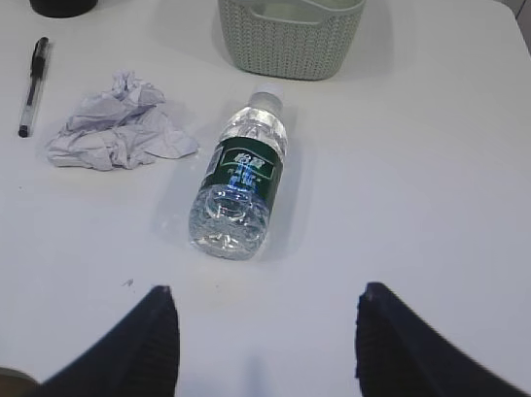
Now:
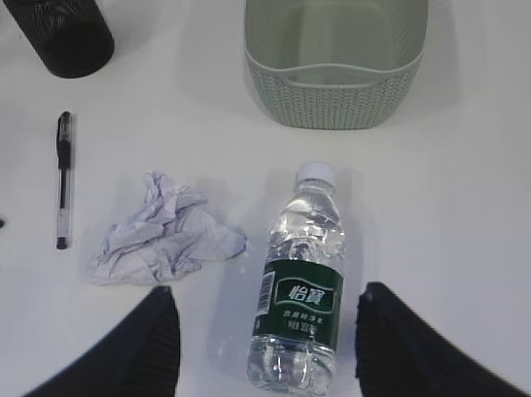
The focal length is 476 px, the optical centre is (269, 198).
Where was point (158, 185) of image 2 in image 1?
[125, 80]
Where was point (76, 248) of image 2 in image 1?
[37, 137]
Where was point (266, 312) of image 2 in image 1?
[213, 172]
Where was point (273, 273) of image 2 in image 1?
[222, 147]
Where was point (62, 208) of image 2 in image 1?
[29, 105]
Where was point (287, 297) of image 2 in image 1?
[232, 160]
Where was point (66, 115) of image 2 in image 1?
[44, 40]
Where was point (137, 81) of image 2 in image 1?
[115, 26]
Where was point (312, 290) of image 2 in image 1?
[255, 158]
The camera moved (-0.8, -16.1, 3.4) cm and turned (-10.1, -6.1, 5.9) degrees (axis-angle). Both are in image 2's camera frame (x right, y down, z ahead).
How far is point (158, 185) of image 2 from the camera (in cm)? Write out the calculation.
Match in image 1: (125, 80)
Lens distortion: small
Without the rotation = (125, 80) rotated by (10.1, 6.1, -5.9) degrees = (156, 5)
Disparity in y = 5 - 185 = -180 px
Pixels from centre = 5 - 198 = -193 px
Depth = (focal length * move down - pixels from centre * move ahead) / disparity = (476 * (-16.1) - (-193) * 3.4) / (-180) = (-7663.6 - (-656.2)) / (-180) = -7007.4 / (-180) = 38.9 cm
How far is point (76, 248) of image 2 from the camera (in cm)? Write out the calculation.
Match in image 1: (37, 137)
Lens distortion: small
Without the rotation = (37, 137) rotated by (10.1, 6.1, -5.9) degrees = (81, 76)
Disparity in y = 76 - 248 = -172 px
Pixels from centre = 76 - 198 = -122 px
Depth = (focal length * move down - pixels from centre * move ahead) / disparity = (476 * (-16.1) - (-122) * 3.4) / (-172) = (-7663.6 - (-414.8)) / (-172) = -7248.8 / (-172) = 42.1 cm
